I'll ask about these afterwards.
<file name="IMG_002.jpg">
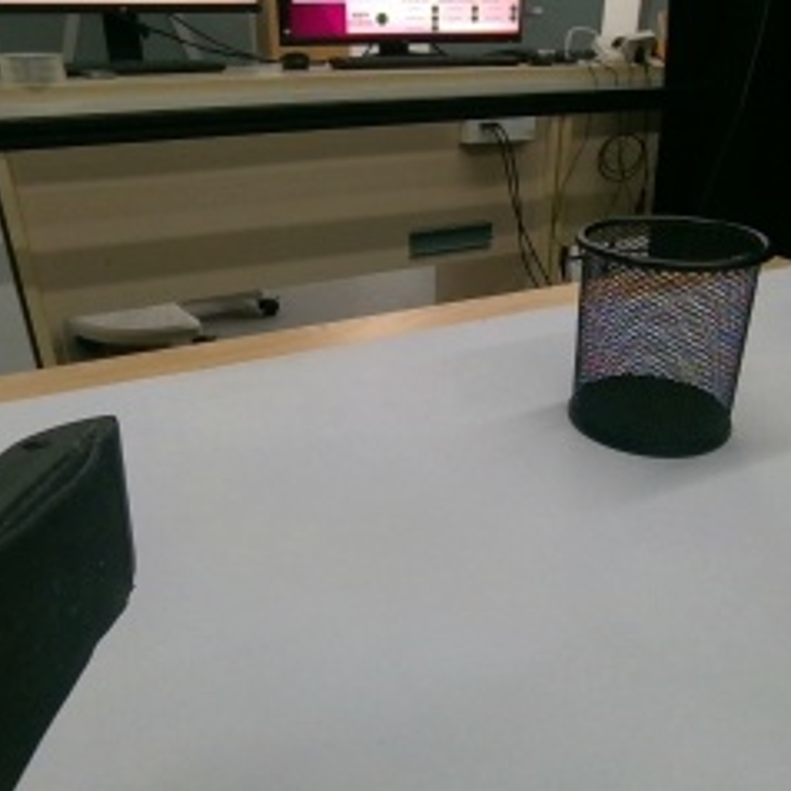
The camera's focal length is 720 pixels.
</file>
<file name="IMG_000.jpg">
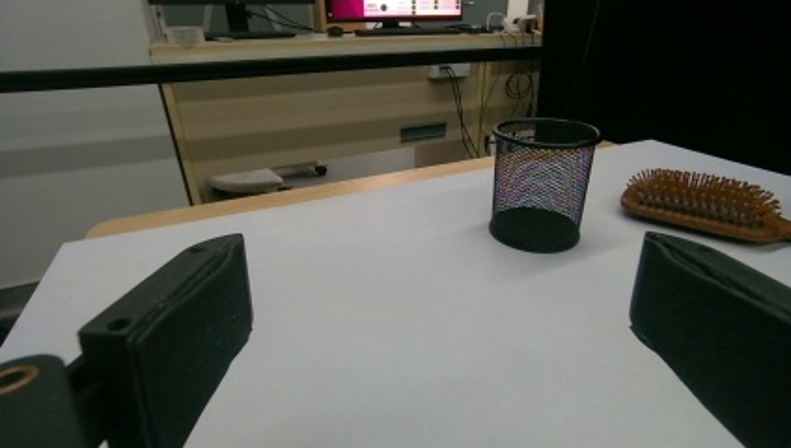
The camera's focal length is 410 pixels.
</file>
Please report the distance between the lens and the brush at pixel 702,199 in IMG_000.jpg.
38.4cm

